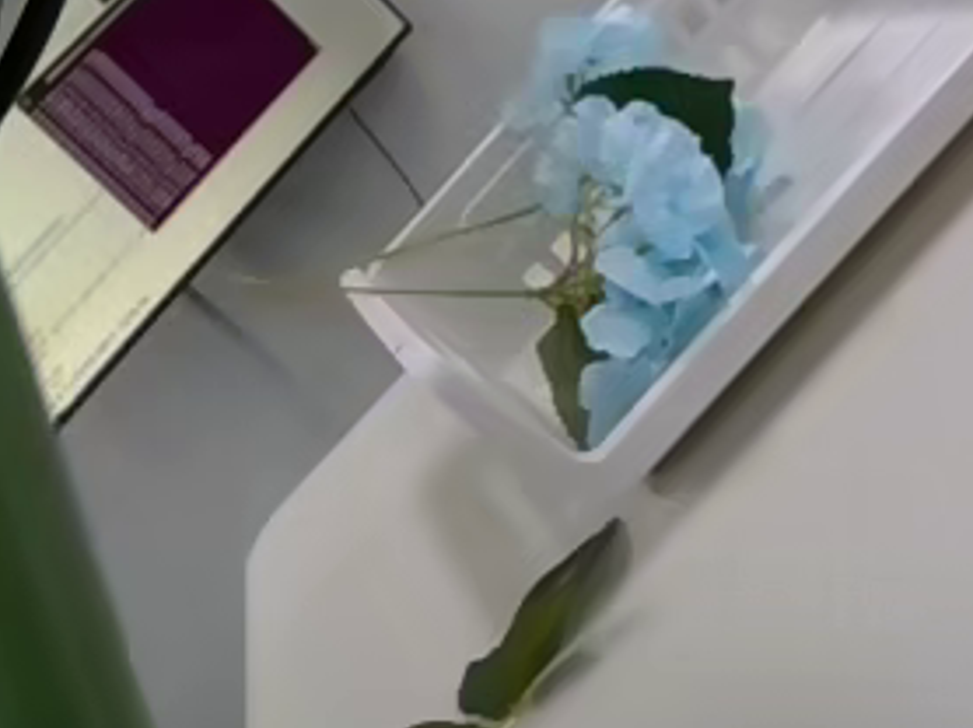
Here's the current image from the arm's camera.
> how big is the large leaf at (551, 617) lengthwise
Give it in cm. Just the number.
10.5
> Estimate the distance from the camera to the large leaf at (551, 617). Give it in cm. Just the number.
58.2
